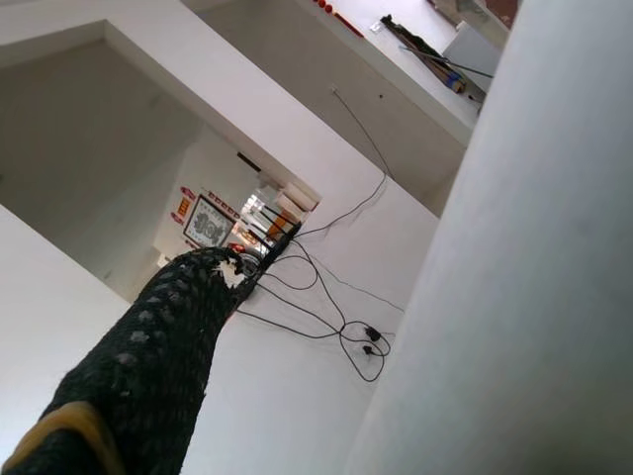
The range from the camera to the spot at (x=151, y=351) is 64 mm.
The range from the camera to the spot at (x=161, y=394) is 62 mm.
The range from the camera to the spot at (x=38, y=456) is 46 mm.
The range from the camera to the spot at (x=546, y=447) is 144 mm.
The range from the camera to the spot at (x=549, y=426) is 144 mm.
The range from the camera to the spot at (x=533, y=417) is 147 mm.
